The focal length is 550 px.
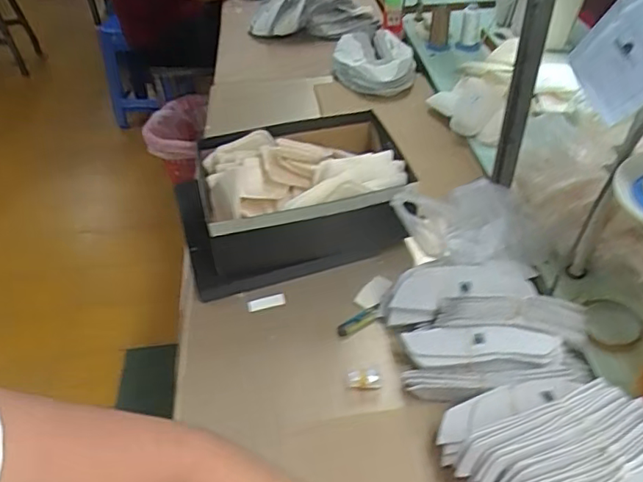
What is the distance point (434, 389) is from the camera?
0.690m

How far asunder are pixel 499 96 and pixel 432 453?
30.00 inches

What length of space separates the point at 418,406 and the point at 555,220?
0.377 m

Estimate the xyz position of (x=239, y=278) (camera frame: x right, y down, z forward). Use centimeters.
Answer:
(-12.9, 6.0, 87.0)

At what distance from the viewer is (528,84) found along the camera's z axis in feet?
2.621

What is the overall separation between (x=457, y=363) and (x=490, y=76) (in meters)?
0.710

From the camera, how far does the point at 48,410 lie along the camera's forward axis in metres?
0.291

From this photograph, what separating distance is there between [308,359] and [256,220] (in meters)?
0.214

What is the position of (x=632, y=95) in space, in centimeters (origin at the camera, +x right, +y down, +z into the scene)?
(32.5, -15.2, 55.6)

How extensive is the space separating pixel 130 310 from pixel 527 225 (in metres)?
1.453

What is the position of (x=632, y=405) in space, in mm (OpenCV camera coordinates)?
(325, 173, 557)

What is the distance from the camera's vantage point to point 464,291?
74.8 cm

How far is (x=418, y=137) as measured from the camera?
1171 millimetres

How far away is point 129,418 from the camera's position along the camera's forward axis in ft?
1.075

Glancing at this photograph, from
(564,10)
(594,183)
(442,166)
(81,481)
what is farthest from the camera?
(564,10)

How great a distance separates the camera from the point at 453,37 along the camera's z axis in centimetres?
147.9

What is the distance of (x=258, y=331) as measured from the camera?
0.825 meters

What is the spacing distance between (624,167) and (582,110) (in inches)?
19.47

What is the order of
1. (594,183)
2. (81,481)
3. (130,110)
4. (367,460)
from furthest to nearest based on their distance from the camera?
(130,110) → (594,183) → (367,460) → (81,481)

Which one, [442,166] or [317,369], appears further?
[442,166]

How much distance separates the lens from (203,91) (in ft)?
6.683

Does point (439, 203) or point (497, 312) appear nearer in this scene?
point (497, 312)

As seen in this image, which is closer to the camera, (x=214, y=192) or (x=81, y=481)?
(x=81, y=481)
